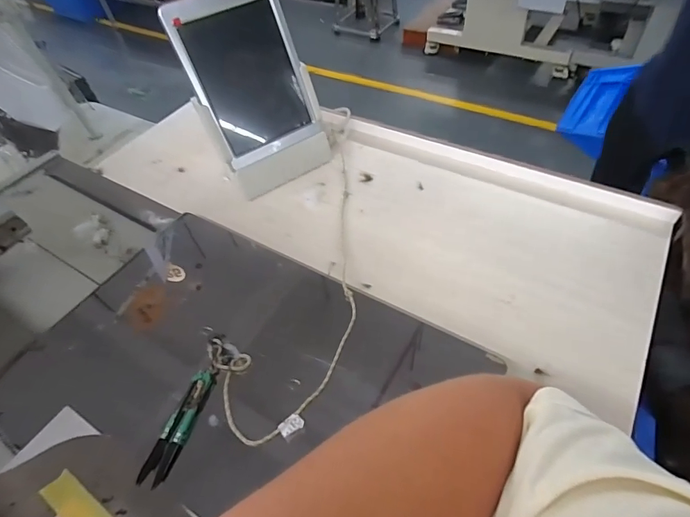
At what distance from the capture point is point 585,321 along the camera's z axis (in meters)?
0.441

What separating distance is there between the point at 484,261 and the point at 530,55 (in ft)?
7.399

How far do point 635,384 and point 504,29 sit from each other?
2306 millimetres

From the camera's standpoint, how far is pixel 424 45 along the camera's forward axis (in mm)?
2526

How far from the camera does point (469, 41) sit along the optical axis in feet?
7.542

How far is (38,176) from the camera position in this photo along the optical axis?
0.664m

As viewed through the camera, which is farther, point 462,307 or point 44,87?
point 44,87

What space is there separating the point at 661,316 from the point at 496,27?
7.338 ft

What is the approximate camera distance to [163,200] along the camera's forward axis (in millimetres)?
596

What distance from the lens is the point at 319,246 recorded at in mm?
534

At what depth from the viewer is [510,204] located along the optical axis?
55.0 centimetres

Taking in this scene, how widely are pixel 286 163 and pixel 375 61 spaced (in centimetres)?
211.8

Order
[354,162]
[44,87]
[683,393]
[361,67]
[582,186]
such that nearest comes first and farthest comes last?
[683,393], [582,186], [354,162], [44,87], [361,67]

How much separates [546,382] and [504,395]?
0.534 feet

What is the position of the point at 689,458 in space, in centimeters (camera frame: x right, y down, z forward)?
(32.1, 18.6, 37.7)

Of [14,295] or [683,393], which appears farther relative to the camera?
[14,295]

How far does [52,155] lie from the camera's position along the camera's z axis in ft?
2.294

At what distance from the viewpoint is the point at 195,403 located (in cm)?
39.9

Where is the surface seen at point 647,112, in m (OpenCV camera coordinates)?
(0.618, -0.299, 0.816)

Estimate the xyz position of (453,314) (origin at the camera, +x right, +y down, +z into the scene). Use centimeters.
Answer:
(12.3, 6.2, 46.0)

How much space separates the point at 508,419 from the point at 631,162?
2.841 ft

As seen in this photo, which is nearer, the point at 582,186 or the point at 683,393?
the point at 683,393

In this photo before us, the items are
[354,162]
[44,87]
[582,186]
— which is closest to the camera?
[582,186]
